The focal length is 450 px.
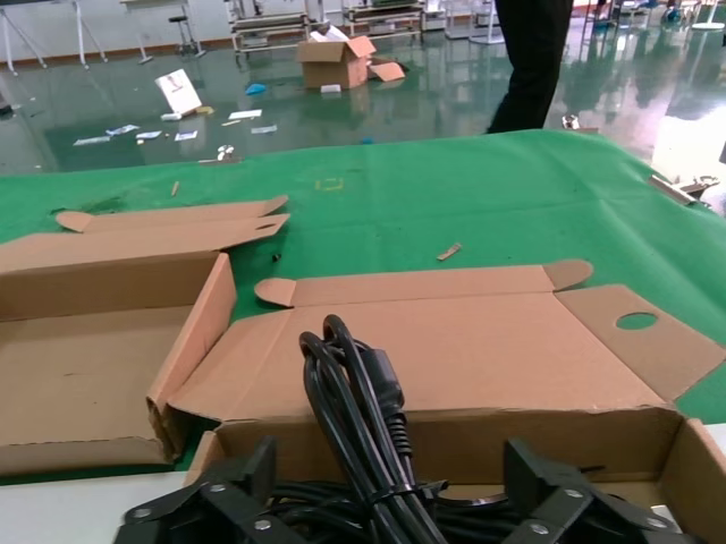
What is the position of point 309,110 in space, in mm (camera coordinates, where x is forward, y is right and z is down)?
(3548, -450, -1316)

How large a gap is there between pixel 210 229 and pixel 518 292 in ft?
1.12

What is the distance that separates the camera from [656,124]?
2812mm

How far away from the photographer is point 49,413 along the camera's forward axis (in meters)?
0.32

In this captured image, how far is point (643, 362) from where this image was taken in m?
0.28

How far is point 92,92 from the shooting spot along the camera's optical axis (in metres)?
4.44

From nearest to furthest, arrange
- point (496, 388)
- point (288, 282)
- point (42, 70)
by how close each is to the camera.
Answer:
point (496, 388), point (288, 282), point (42, 70)

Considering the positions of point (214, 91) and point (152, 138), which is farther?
point (214, 91)

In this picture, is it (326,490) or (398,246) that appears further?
(398,246)

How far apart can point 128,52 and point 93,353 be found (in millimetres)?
6508

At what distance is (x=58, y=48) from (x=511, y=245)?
6.76 m

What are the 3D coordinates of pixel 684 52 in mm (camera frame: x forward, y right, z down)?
(4176, 3033, -2114)

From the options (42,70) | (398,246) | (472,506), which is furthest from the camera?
(42,70)

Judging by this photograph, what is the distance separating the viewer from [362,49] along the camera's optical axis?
388.2 centimetres

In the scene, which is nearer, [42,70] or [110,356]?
[110,356]

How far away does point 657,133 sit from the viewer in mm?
2686

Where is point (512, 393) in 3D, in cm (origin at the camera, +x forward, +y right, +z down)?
(25.7, 8.5, 6.9)

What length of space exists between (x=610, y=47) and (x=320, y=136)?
3627 mm

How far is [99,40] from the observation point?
536.4 cm

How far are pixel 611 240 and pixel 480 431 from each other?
304 millimetres

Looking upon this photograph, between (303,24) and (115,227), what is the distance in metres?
5.55

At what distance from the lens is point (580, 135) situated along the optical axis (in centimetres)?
69.1

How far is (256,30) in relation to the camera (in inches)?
207.58
